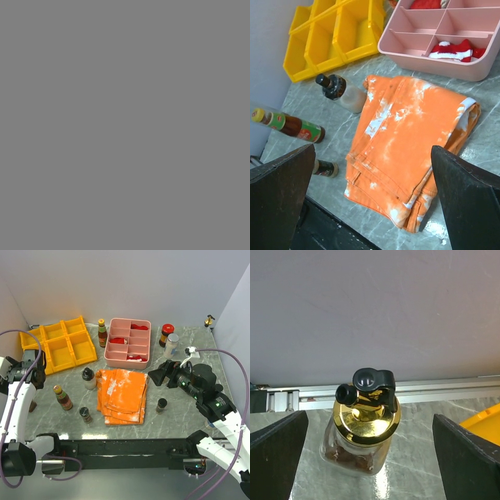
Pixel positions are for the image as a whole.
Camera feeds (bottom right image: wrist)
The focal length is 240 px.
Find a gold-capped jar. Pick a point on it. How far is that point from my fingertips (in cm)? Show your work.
Where the fingertips would meet: pixel (369, 418), depth ≈ 14.9 cm
Gold-capped jar: pixel (366, 419), depth ≈ 11.7 cm
Ahead = object depth - fingertip depth = 11.7 - 14.9 = -3.2 cm
Right of the fingertips ≈ 0.0 cm
Down from the fingertips ≈ -0.3 cm
Straight-line distance = sqrt(ahead^2 + right^2 + down^2) = sqrt((-3.2)^2 + 0.0^2 + (-0.3)^2) = 3.2 cm
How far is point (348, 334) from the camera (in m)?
0.30
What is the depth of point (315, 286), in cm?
21.9
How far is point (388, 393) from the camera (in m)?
0.10
